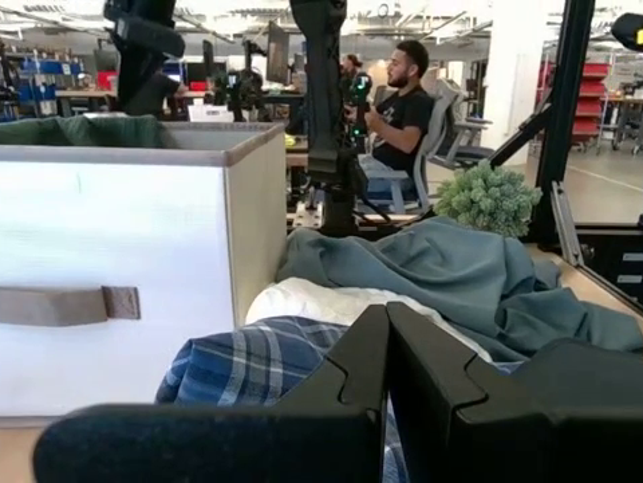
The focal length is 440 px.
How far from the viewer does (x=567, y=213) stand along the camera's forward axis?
28.84 inches

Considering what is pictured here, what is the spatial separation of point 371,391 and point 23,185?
1.040ft

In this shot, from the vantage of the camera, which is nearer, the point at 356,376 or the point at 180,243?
the point at 356,376

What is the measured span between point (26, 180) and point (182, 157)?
0.347ft

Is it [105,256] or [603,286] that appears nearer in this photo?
[105,256]

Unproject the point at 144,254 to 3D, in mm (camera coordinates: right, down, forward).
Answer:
(-125, 9, 314)

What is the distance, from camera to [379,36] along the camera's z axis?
456.3 cm

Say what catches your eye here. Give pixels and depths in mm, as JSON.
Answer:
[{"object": "plaid shirt", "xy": [251, 369], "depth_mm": 183}]

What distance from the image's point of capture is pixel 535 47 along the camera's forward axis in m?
3.350

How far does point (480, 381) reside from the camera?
0.206 ft

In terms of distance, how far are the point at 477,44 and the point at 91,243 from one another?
483.0 cm

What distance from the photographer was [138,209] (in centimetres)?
30.2

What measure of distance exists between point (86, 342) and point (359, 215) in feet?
1.823

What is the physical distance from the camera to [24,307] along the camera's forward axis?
32.4 centimetres

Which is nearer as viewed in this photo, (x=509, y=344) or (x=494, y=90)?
(x=509, y=344)

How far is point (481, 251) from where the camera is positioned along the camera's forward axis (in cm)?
43.0

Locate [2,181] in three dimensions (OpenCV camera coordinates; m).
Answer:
(-0.210, -0.039, 0.297)

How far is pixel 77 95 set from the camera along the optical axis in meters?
3.840
